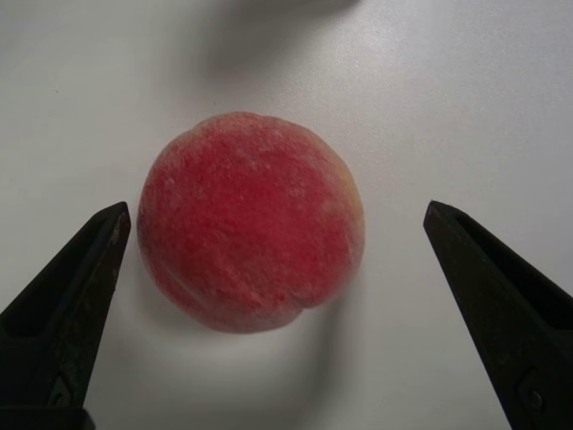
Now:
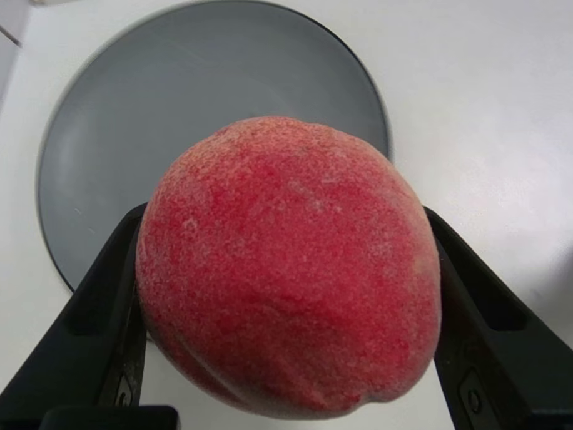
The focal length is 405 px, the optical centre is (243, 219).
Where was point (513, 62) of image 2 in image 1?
out of view
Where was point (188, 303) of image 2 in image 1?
on the gripper
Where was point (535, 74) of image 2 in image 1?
out of view
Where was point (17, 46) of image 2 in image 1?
out of view
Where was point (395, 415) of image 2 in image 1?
[102, 172]
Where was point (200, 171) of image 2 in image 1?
moved
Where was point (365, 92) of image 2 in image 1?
out of view
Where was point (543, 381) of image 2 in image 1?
on the gripper
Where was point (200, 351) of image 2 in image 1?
on the gripper
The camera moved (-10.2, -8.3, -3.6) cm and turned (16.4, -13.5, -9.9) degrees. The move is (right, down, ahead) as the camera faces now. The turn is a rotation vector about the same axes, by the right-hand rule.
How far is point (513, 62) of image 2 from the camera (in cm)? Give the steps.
In image 1: out of view, so can't triangulate
Depth by eye ≈ 24.7 cm
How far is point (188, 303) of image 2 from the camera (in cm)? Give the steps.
In image 1: it moves with the camera, so can't triangulate
Depth by eye ≈ 7.4 cm
